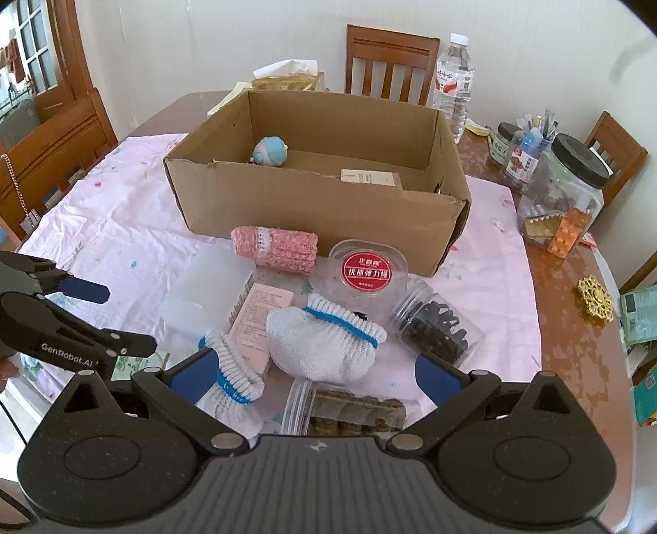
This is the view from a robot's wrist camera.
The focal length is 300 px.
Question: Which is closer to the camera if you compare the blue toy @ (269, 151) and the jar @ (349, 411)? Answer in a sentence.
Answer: Between the blue toy @ (269, 151) and the jar @ (349, 411), the one more in the foreground is the jar.

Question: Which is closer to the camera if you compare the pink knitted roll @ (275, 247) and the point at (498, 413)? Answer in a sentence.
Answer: Between the pink knitted roll @ (275, 247) and the point at (498, 413), the one more in the foreground is the point at (498, 413).

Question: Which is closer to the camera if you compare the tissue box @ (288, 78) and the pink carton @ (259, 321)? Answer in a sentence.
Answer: Between the tissue box @ (288, 78) and the pink carton @ (259, 321), the one more in the foreground is the pink carton.

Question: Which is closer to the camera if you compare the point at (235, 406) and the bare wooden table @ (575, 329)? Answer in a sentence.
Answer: Between the point at (235, 406) and the bare wooden table @ (575, 329), the one more in the foreground is the point at (235, 406).

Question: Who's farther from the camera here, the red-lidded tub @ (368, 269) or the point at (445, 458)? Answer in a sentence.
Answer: Between the red-lidded tub @ (368, 269) and the point at (445, 458), the more distant from the lens is the red-lidded tub @ (368, 269).

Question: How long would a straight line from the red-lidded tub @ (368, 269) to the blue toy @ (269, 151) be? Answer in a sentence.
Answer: The blue toy @ (269, 151) lies at a distance from the red-lidded tub @ (368, 269) of about 24.2 cm.

